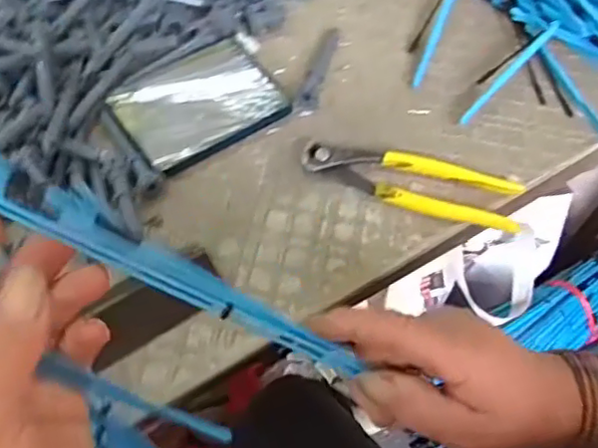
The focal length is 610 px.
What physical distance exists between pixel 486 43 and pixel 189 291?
1.360 ft

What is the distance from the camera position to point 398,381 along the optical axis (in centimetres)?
27.7

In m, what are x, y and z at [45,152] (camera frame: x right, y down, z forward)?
(-0.176, -0.050, 0.427)

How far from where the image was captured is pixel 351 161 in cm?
47.3

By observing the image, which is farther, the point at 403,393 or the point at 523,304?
the point at 523,304

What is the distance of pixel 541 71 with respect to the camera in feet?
1.775

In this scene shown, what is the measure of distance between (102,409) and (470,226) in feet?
0.925

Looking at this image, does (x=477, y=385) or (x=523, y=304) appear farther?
(x=523, y=304)

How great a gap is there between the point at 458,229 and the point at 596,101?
19.4 centimetres

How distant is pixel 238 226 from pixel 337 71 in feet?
0.586

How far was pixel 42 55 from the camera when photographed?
47.1cm

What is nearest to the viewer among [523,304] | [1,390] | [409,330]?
[1,390]

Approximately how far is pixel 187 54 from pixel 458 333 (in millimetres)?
362

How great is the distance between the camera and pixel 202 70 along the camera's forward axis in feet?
1.721

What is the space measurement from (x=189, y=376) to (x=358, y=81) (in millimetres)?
289

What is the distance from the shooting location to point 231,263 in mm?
435

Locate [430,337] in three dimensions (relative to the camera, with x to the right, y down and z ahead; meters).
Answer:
(0.058, 0.051, 0.272)

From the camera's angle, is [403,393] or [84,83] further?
[84,83]

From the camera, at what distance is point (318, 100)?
1.691 ft

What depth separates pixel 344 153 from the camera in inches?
18.76

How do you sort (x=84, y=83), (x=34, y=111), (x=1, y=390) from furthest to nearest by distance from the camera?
(x=84, y=83), (x=34, y=111), (x=1, y=390)

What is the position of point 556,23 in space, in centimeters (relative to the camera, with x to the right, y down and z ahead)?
(22.6, -17.6, 53.7)

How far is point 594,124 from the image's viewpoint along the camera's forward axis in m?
0.505
